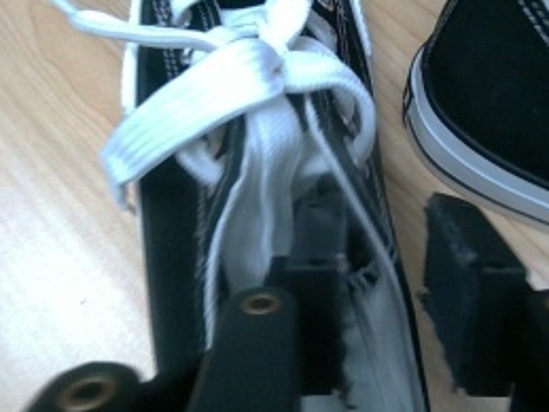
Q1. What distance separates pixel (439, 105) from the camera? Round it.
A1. Somewhere near 6 inches.

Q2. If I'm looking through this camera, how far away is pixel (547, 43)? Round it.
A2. Maybe 4 inches.

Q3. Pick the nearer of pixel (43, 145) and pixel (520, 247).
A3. Pixel (520, 247) is nearer the lens.

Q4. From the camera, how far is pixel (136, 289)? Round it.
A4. Pixel (136, 289) sits about 7 inches away.

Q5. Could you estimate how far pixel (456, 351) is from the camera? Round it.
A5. That's 3 inches.

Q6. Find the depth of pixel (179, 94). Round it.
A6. 4 inches, roughly.

